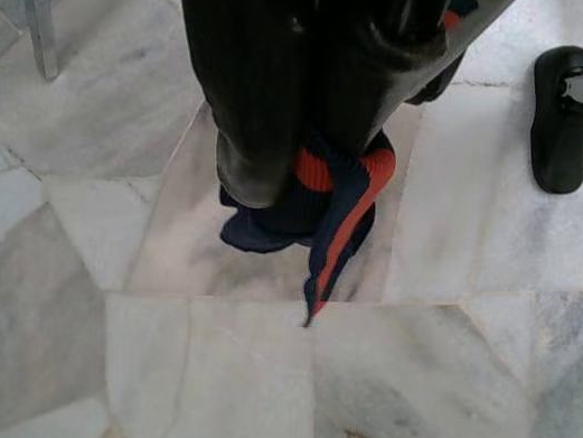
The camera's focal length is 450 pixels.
what is distance between the surface at column 109, row 310 and the surface at column 60, row 419
No need to be exact. -> 179 mm.
How far is the surface at column 561, row 161 from where the picture was taken? No need to be exact. -> 554 mm.
What's the straight distance from the surface at column 561, row 161 over to the surface at column 497, row 356? No need to be exact. -> 267 mm.
How far off is the surface at column 497, row 356 from whoever took this picture? No need to be exact. -> 600 mm.
